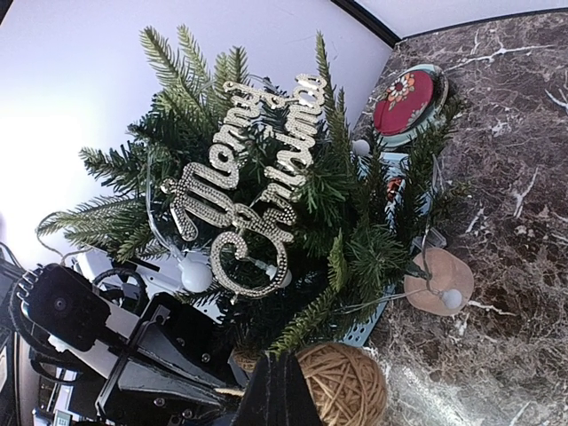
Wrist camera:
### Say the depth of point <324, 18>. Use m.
Point <324, 18> sits about 0.661 m away.

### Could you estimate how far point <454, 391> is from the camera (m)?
It's about 0.266 m away.

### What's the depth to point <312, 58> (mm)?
I'd estimate 686 mm.

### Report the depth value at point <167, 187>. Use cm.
14.9 cm or so.

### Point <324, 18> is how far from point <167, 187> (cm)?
It comes to 72.8 cm.

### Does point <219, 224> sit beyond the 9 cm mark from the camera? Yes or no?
Yes.

